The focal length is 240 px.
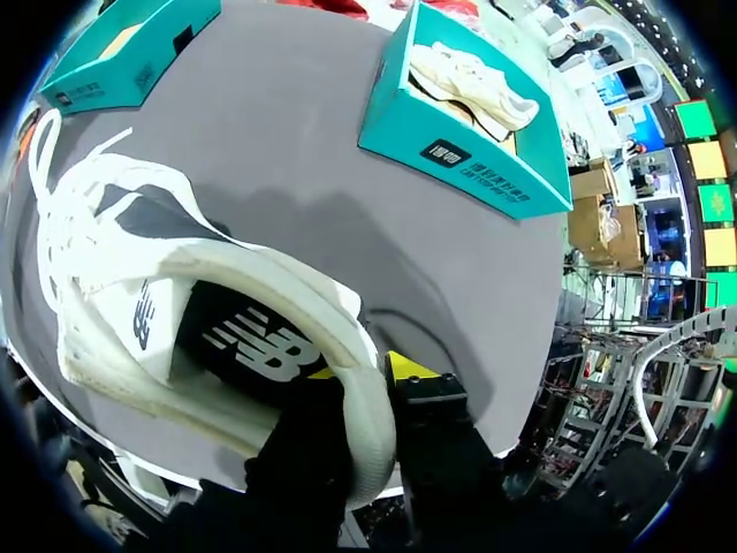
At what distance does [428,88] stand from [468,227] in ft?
0.880

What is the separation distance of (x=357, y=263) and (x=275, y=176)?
6.37 inches

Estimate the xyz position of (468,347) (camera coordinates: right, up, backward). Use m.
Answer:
(0.176, -0.147, -0.401)

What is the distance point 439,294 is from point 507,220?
9.07 inches

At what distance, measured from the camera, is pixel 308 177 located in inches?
12.04

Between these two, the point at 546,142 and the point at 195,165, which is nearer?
the point at 195,165

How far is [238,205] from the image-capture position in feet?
0.898

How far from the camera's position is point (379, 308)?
0.340 m

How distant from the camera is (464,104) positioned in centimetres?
39.5

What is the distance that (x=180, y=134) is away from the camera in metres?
0.234

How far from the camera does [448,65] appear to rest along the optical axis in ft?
0.987

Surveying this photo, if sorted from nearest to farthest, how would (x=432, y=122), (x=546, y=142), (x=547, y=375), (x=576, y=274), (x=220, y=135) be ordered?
1. (x=432, y=122)
2. (x=220, y=135)
3. (x=546, y=142)
4. (x=547, y=375)
5. (x=576, y=274)

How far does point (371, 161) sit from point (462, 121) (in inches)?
5.98

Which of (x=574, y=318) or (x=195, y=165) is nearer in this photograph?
(x=195, y=165)

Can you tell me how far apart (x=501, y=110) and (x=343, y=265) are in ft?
1.340

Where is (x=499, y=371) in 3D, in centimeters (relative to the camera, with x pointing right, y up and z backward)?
(27.4, -22.6, -43.6)

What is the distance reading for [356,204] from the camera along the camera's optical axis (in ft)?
1.081

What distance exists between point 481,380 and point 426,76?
58.5 centimetres

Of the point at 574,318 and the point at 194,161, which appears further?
the point at 574,318

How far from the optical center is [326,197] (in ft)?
1.033

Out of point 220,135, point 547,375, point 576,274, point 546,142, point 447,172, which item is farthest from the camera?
point 576,274

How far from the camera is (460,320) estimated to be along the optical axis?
39.2 centimetres

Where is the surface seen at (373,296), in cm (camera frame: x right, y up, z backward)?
(0.4, -4.2, -33.7)
